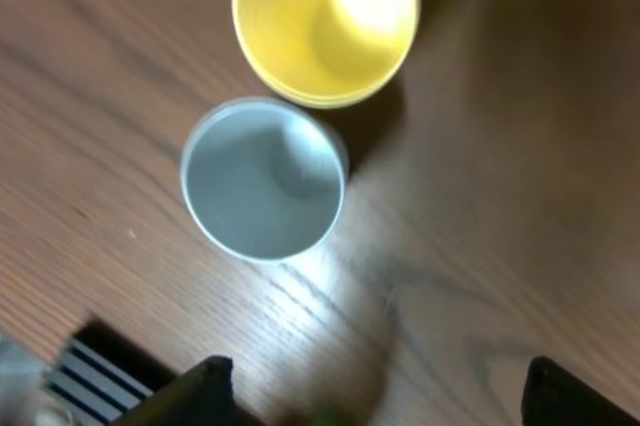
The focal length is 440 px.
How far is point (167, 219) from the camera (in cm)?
30.8
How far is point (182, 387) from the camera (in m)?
0.08
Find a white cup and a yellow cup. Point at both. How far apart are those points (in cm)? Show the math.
White cup: pixel (264, 162), depth ≈ 28.6 cm
Yellow cup: pixel (328, 29), depth ≈ 26.2 cm
Gap across the image ≈ 8.8 cm
Depth gap = 28.6 - 26.2 = 2.4 cm
Total distance = √(gap across the image² + depth gap²) = √(8.8² + 2.4²) = 9.1 cm
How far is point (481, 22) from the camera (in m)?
0.25
